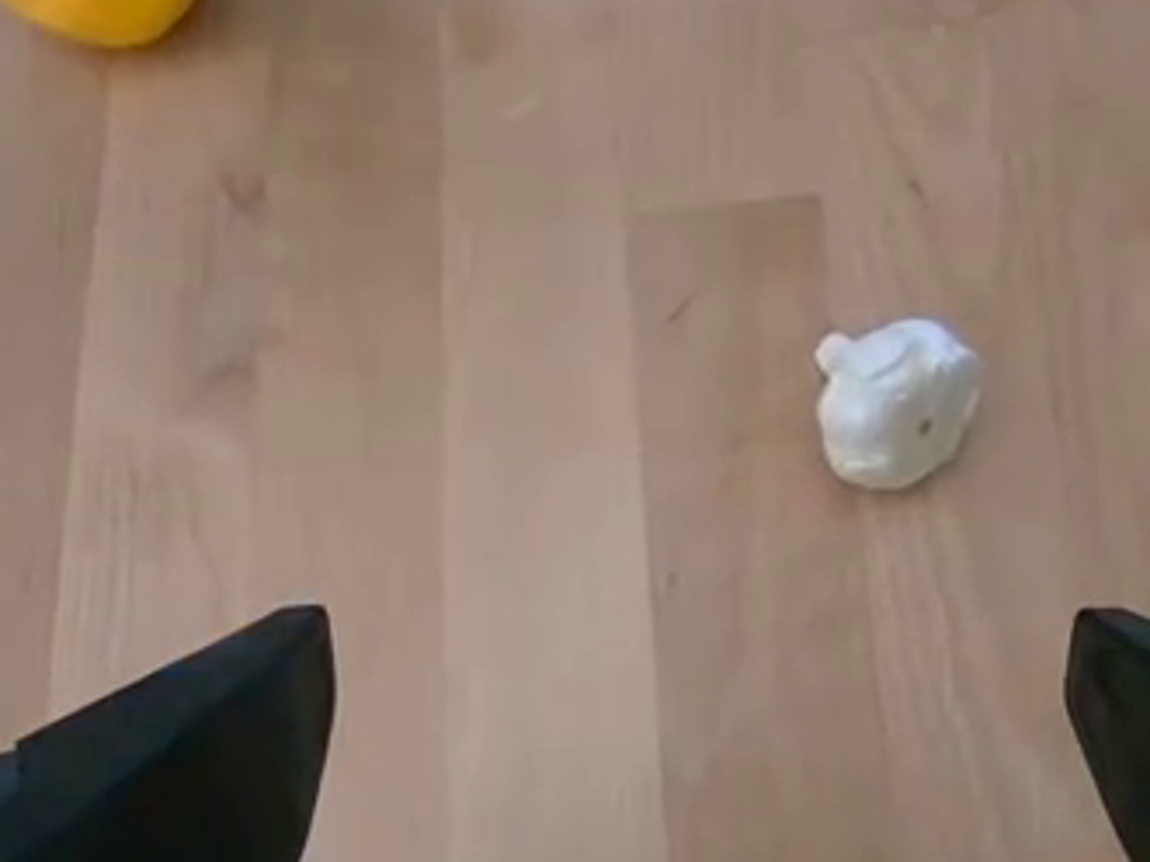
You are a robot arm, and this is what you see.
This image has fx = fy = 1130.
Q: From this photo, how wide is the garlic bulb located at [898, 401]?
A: about 3.4 centimetres
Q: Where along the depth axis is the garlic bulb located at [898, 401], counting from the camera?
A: about 22.7 centimetres
